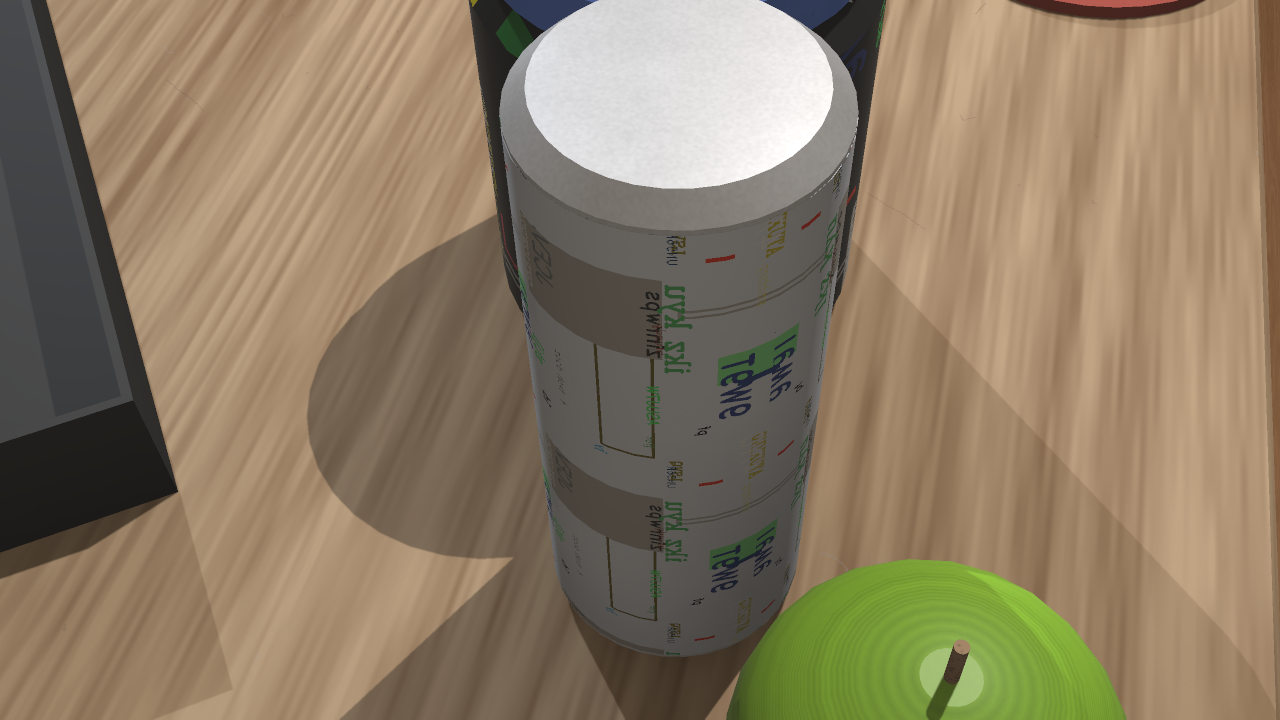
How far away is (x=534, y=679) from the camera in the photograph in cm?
29.3

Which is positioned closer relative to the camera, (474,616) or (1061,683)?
(1061,683)

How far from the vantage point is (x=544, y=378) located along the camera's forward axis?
239mm

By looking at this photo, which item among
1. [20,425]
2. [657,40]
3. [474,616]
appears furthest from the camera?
[20,425]

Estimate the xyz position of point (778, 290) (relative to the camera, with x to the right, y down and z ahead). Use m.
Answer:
(0.020, -0.010, 0.209)

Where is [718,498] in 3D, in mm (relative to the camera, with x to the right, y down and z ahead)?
(14, 24, 247)

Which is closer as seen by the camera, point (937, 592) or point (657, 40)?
point (657, 40)

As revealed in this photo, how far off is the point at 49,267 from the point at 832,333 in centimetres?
20.1

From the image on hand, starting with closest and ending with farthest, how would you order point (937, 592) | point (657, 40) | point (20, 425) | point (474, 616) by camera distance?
point (657, 40) → point (937, 592) → point (474, 616) → point (20, 425)

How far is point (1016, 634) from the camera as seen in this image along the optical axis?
22.9 centimetres

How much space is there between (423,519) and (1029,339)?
15.3 centimetres

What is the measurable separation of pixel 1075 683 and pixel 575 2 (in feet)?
0.480

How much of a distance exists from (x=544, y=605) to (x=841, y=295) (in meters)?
0.113

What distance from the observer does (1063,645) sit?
23.2 centimetres

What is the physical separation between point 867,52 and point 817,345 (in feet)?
0.266

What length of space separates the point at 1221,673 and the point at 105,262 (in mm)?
267

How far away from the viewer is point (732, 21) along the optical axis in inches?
8.45

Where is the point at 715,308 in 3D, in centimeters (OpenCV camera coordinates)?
(1.1, -0.8, 20.6)

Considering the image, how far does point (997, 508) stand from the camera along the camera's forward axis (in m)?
0.317

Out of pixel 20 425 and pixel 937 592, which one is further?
pixel 20 425

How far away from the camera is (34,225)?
0.373 m

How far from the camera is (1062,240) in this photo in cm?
36.8

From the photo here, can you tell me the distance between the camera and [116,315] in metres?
0.322
